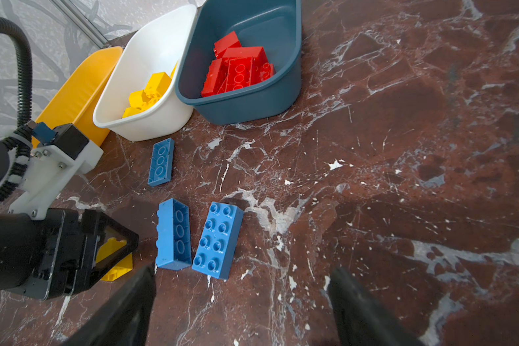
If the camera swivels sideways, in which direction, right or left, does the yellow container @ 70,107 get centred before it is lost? left
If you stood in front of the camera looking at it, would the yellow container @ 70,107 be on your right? yes
